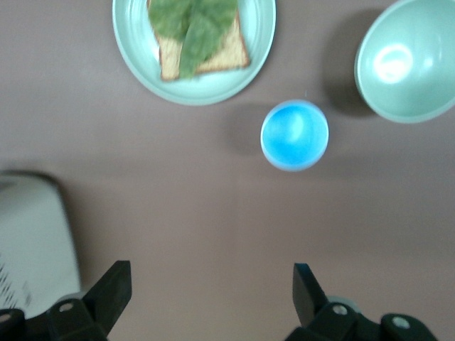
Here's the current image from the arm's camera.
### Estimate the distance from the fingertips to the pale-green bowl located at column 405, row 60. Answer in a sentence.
The gap from the gripper tips to the pale-green bowl is around 35.9 cm.

